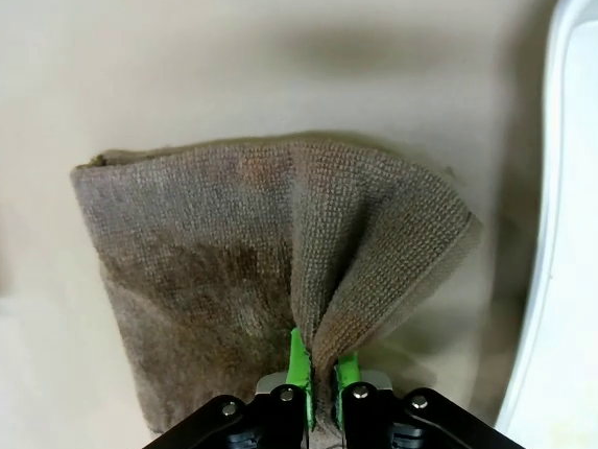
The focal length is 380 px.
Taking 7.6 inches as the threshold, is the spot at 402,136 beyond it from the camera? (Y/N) N
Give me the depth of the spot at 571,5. about 3.6 inches
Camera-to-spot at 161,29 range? about 4.9 inches
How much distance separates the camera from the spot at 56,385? about 7.8 inches
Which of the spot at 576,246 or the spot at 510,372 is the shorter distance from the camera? the spot at 576,246
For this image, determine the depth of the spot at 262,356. about 5.8 inches
